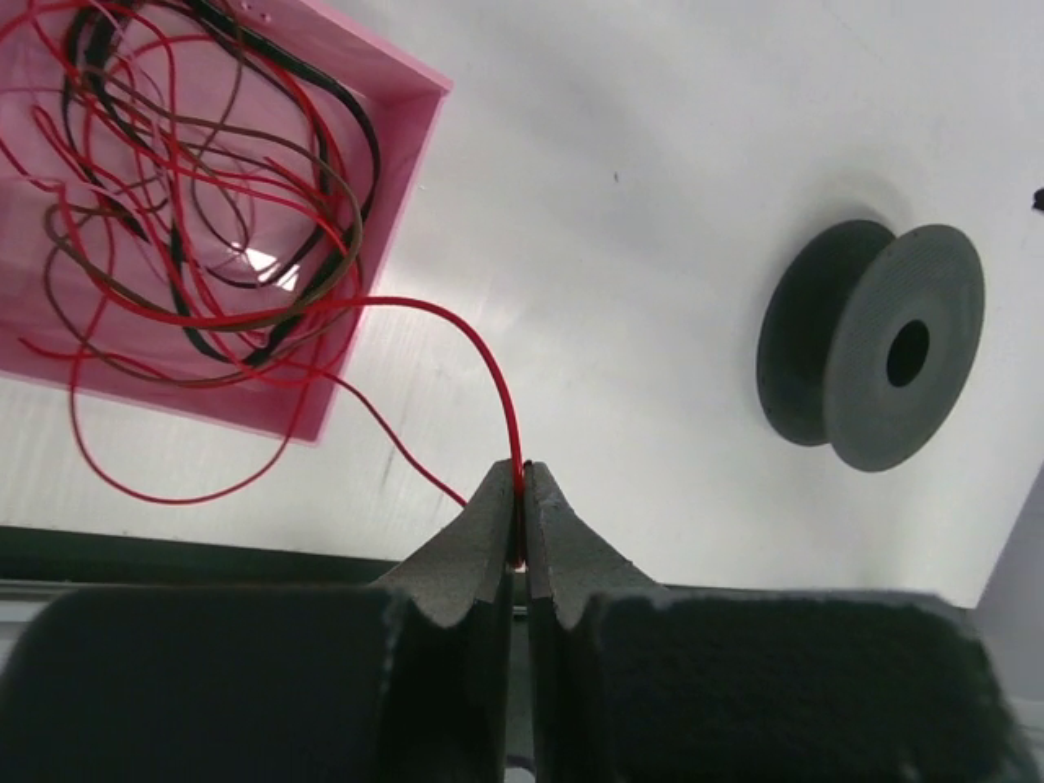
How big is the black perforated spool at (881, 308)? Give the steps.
True size ≈ 16.6 cm
Opposite edges: (826, 443), (914, 230)
Apparent size = √((914 − 826)² + (443 − 230)²) = 230 px
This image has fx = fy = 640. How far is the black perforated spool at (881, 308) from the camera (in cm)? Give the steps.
Distance from the camera = focal length × true size / apparent size = 640 × 16.6 / 230 = 46.2 cm
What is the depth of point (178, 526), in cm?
33.4
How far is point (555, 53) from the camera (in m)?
0.358
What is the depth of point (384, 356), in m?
0.361
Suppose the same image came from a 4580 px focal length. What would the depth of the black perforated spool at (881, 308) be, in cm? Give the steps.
Distance from the camera = focal length × true size / apparent size = 4580 × 16.6 / 230 = 330.6 cm
